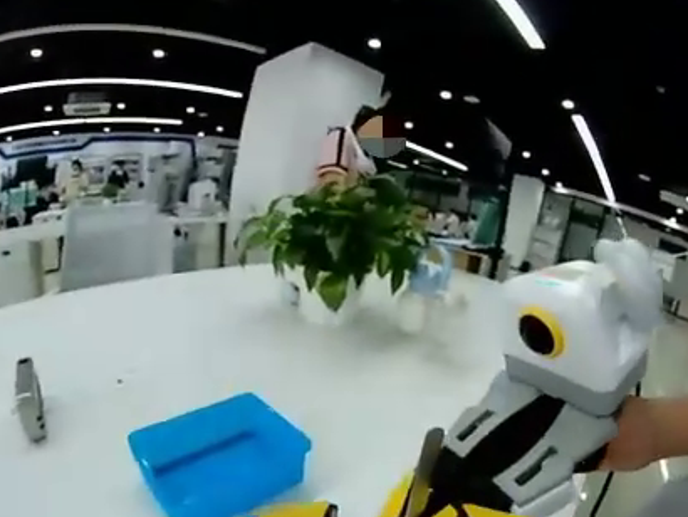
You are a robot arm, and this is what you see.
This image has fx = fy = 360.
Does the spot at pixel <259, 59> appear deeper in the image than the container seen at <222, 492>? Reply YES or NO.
YES.

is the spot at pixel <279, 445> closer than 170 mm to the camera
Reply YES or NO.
NO.

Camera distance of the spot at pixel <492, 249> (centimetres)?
190.6 cm.

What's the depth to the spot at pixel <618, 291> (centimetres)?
12.2 cm.

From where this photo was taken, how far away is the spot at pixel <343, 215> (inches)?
26.2 in.

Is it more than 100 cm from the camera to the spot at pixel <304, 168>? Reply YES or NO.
YES.

